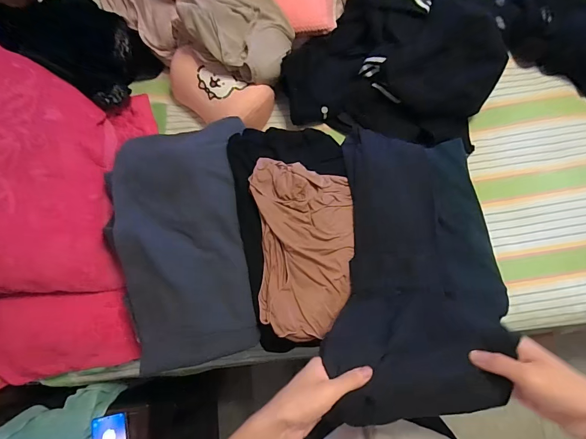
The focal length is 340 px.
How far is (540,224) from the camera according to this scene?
2.506 feet

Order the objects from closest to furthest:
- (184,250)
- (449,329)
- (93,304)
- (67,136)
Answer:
(449,329)
(184,250)
(93,304)
(67,136)

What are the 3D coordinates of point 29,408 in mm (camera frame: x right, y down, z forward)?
(-598, 434, 773)

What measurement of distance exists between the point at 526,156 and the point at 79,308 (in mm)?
1119

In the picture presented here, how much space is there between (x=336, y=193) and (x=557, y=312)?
59.0 cm

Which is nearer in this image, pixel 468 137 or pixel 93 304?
pixel 93 304

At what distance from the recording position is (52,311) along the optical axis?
0.71 meters

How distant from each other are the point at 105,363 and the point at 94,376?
0.04 m

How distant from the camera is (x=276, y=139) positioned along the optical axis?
722 mm

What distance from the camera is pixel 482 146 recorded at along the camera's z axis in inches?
33.41

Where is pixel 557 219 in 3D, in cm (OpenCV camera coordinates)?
(62.5, 0.0, 75.7)

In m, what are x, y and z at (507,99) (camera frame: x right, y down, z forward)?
(0.574, -0.318, 0.884)

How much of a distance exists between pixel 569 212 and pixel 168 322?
913mm

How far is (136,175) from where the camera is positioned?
2.268 ft

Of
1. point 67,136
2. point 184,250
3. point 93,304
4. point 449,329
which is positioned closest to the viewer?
point 449,329

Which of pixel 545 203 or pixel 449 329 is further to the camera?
pixel 545 203

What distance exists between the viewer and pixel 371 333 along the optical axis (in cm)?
55.3

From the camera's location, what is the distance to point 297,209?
0.65 m

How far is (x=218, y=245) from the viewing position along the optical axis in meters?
0.68

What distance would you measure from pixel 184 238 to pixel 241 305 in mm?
173

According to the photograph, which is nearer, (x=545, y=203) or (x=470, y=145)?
(x=545, y=203)

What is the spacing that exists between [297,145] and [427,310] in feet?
1.37

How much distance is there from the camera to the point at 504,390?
336 mm
